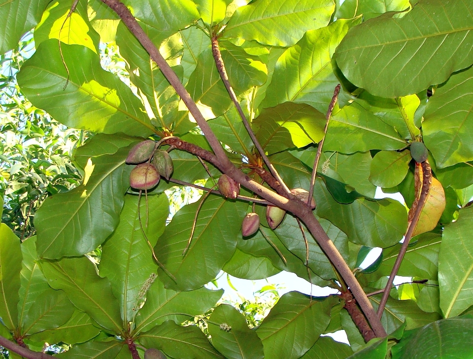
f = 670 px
- the brown stem at (x=241, y=113) real-world length: 264 mm
- the green leaf at (x=81, y=91) longest visible dimension: 231 mm
- the brown stem at (x=241, y=113) z-depth: 984 mm
- the green leaf at (x=81, y=91) camera distance: 1067 mm
- required jaw opening for the green leaf at (x=81, y=91): 119 mm
- true distance the thick brown branch at (x=408, y=233) to the brown stem at (x=241, y=113): 309 mm
- the unripe almond-shaped fruit at (x=144, y=176) width: 40 mm
